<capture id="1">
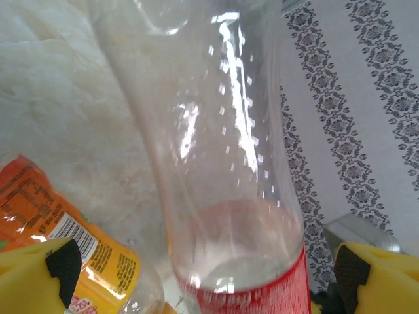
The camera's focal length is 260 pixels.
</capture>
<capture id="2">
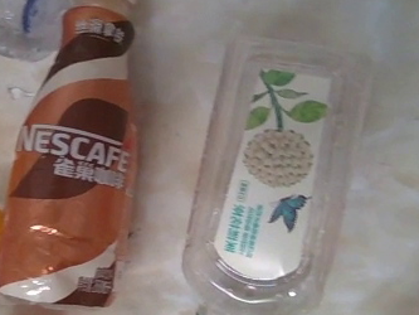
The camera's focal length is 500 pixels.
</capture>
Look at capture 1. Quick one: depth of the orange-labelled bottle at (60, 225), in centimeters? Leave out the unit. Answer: 16.4
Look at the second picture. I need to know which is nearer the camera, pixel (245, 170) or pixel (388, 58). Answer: pixel (245, 170)
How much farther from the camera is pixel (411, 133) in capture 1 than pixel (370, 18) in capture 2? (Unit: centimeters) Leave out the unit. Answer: 31.3
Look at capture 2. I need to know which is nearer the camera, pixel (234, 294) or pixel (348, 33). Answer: pixel (234, 294)
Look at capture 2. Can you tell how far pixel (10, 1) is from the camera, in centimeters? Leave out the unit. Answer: 23.1
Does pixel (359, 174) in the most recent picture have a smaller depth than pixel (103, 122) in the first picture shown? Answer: yes
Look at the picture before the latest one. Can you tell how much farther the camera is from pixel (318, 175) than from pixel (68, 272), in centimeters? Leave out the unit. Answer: 57.0
